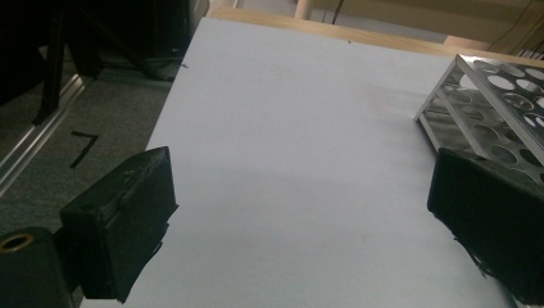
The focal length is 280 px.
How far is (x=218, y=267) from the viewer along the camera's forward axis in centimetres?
15.5

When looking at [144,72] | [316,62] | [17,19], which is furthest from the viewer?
[144,72]

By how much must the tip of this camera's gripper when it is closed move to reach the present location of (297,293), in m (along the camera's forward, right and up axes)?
(0.041, 0.004, -0.075)

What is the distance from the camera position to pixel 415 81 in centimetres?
34.3

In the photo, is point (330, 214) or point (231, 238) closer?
point (231, 238)

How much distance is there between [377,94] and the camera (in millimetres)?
308

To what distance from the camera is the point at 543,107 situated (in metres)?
0.192

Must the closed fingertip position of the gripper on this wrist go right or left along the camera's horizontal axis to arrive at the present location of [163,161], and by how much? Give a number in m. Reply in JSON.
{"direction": "left", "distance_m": 0.043}

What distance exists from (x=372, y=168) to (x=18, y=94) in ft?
4.258

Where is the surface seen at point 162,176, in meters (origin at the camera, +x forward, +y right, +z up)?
(0.083, -0.033, -0.007)

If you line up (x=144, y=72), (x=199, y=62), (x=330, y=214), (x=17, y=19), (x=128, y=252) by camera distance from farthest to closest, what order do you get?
(x=144, y=72), (x=17, y=19), (x=199, y=62), (x=330, y=214), (x=128, y=252)

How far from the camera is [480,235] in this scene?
0.079 metres

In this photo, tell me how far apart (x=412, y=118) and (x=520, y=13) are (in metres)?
1.654

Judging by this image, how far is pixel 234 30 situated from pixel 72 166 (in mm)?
896

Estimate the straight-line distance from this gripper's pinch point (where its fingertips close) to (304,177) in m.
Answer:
0.101

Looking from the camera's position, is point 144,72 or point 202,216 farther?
point 144,72

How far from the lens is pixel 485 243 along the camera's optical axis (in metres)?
0.077

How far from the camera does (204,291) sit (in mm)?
145

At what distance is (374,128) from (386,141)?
0.060 ft

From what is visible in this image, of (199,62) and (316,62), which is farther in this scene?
(316,62)

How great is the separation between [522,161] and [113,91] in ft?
4.632

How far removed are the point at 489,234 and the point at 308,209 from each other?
12.1cm

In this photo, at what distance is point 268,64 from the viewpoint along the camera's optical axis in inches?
12.29

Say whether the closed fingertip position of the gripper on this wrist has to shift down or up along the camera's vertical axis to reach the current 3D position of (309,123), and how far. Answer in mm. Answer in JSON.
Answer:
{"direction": "up", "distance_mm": 30}

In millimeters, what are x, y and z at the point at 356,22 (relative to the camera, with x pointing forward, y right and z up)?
(1827, 554, 869)

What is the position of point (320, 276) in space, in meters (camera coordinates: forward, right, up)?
(0.161, 0.028, -0.071)

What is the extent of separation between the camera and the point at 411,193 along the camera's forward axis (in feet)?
0.712
